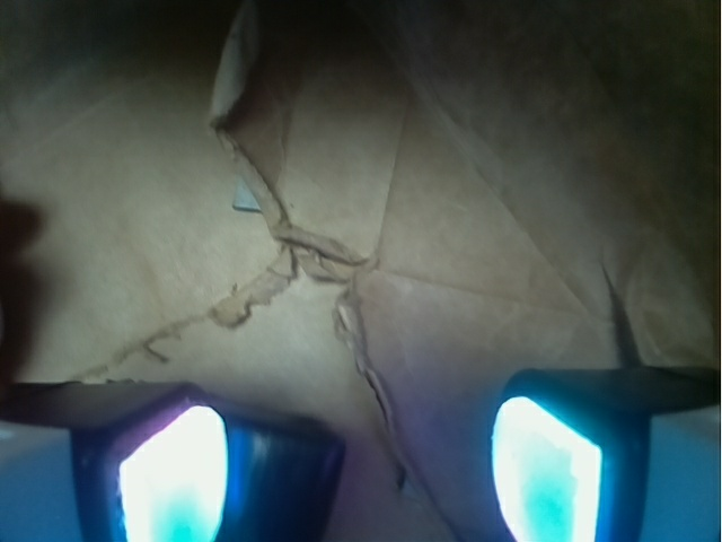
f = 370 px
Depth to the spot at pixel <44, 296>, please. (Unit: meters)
Its depth is about 0.087 m.
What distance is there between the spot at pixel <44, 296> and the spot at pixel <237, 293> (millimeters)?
About 48 mm apart.
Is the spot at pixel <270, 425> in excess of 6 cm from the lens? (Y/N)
Y
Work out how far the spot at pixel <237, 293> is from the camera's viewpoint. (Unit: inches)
Approximately 3.5 in.
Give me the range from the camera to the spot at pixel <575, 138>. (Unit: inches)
The spot at pixel <575, 138> sits about 3.4 in away.
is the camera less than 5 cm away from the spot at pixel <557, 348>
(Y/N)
N
